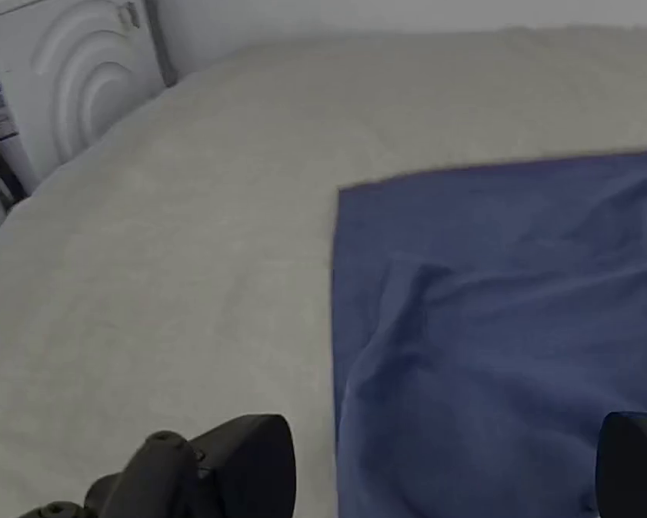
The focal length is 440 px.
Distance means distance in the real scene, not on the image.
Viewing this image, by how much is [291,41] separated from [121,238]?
86.8cm

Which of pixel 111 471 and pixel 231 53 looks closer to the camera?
pixel 111 471

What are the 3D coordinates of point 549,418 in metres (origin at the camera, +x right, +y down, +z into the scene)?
(0.106, 0.081, 0.185)

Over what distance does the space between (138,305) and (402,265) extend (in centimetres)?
21.6

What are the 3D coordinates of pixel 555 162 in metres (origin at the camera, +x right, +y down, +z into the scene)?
(0.209, -0.088, 0.350)

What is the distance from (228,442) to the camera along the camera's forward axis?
9.3cm

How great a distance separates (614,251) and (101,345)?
15.23 inches

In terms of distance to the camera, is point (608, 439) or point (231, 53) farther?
point (231, 53)

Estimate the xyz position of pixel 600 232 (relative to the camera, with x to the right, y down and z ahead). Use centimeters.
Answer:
(19.8, -1.7, 27.0)

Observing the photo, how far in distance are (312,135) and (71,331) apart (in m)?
0.345

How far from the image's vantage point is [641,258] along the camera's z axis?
23.8 centimetres

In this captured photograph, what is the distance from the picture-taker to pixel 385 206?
0.363 meters

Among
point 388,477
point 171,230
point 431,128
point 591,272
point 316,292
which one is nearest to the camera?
point 388,477

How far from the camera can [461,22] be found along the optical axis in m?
1.012

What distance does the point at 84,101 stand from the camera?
0.871 meters

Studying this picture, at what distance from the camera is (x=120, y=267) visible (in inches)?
15.56

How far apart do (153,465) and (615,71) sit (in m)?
0.736

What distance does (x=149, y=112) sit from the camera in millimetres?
795

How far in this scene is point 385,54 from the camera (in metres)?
0.786

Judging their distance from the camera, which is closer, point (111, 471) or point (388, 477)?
point (388, 477)

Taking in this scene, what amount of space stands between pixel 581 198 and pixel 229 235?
30.4 centimetres

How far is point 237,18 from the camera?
44.91 inches

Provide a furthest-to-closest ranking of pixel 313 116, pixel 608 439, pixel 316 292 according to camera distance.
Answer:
1. pixel 313 116
2. pixel 316 292
3. pixel 608 439
